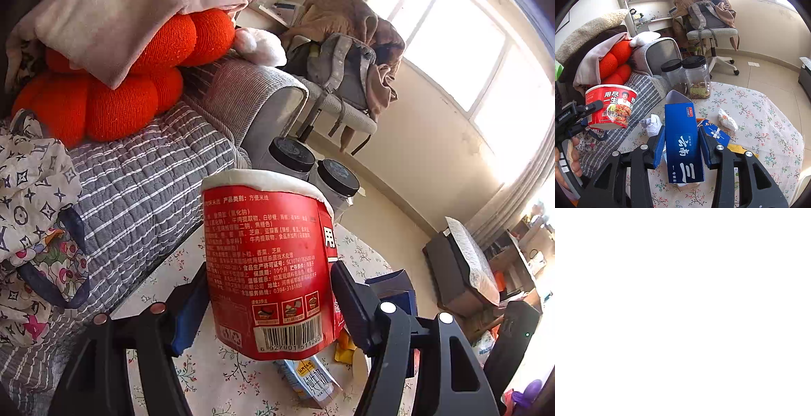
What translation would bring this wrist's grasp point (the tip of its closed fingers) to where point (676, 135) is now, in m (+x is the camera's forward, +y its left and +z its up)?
(-0.027, 0.008, 0.003)

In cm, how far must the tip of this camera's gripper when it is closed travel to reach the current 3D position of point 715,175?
17.6

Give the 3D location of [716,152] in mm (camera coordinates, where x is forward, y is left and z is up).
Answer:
(69, -27, -38)

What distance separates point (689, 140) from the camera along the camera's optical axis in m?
0.099

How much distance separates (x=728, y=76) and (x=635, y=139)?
3.259ft

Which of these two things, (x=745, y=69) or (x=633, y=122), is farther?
(x=745, y=69)

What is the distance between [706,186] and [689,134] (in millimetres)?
194

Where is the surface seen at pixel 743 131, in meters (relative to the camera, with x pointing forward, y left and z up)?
(0.253, -0.183, -0.082)

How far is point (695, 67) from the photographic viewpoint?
1.044 feet

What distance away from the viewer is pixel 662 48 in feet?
1.344

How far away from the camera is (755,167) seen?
0.154 ft

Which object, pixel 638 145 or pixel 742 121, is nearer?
pixel 742 121

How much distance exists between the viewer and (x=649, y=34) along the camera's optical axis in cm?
39.0

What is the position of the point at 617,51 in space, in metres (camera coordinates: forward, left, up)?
(0.329, 0.300, 0.245)

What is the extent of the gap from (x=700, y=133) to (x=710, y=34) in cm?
82.3

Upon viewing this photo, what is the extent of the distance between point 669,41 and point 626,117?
0.429m

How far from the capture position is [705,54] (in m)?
1.553

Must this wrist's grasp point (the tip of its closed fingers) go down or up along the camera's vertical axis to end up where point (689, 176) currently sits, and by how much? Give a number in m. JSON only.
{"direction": "down", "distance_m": 0.037}

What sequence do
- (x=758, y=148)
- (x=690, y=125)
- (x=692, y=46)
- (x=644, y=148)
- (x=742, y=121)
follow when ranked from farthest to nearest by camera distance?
(x=692, y=46)
(x=742, y=121)
(x=758, y=148)
(x=690, y=125)
(x=644, y=148)

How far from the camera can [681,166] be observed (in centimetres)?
8.7

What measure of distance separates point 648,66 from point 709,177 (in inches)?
18.38

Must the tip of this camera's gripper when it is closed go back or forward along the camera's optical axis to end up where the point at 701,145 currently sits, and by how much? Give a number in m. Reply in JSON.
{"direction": "back", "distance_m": 0.036}

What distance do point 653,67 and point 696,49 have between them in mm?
1270

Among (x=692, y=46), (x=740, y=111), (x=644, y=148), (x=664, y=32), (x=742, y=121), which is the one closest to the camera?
(x=644, y=148)

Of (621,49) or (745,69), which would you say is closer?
(621,49)

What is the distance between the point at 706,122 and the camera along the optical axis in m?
0.271

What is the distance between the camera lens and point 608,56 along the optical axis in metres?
0.308
